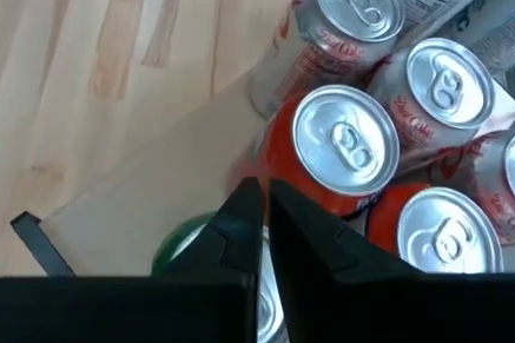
### Please tell me the depth of the silver lid located at (344, 129) as seen from the camera. Answer in cm. Digits only.
17.7

### How much is the width of the silver lid located at (344, 129) (cm)? Digits only.
5.3

